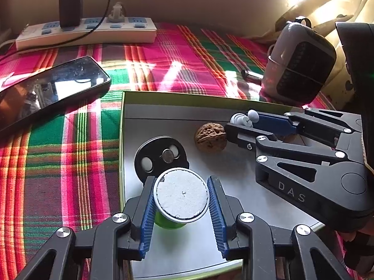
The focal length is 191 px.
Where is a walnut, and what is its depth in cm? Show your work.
Position in the image: (210, 137)
Endpoints: (193, 141), (225, 134)
Apparent span = √((225 − 193)² + (141 − 134)²) = 33 px
True span ≈ 3.0 cm
Depth = focal length × true span / apparent span = 191 × 3.0 / 33 = 17.4 cm
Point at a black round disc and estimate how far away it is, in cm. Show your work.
Position in the image: (160, 160)
Endpoints: (134, 165), (183, 148)
Apparent span = √((183 − 134)² + (165 − 148)²) = 52 px
True span ≈ 4.0 cm
Depth = focal length × true span / apparent span = 191 × 4.0 / 52 = 14.7 cm
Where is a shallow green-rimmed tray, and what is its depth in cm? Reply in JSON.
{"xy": [132, 102], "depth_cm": 16.7}
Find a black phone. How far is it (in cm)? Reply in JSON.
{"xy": [45, 95], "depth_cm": 16.2}
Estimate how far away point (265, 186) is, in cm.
10.8
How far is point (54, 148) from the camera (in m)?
0.14
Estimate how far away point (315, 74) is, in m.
0.24
